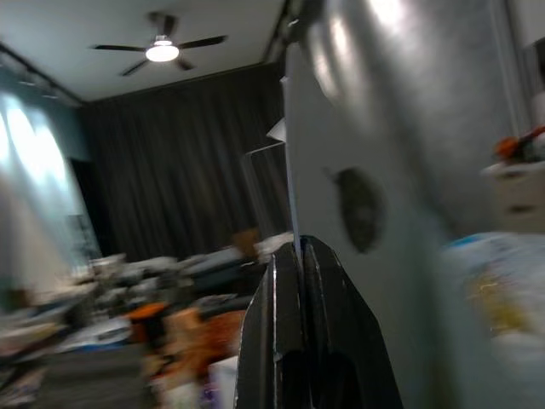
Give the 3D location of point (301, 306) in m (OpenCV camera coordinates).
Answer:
(0.007, 0.024, 0.080)

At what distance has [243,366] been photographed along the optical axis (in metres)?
0.067

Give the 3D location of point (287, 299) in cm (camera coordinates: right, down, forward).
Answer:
(0.3, 2.1, 7.7)

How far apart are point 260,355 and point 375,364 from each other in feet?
0.072

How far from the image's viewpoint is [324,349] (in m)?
0.066

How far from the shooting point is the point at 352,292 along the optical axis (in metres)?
0.079

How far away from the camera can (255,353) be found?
0.068 meters

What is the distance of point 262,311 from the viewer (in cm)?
7.5

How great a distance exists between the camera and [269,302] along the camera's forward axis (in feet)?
0.252

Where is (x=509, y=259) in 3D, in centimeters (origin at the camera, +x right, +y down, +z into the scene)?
(24.5, 5.6, 35.5)

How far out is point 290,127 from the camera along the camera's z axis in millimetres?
118

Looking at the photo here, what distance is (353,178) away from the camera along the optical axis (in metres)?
0.146

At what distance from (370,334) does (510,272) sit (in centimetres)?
34.3

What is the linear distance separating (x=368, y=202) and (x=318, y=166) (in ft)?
0.106

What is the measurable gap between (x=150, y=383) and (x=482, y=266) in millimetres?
451

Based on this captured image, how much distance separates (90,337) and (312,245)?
1.020 metres

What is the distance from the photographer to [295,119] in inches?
4.73
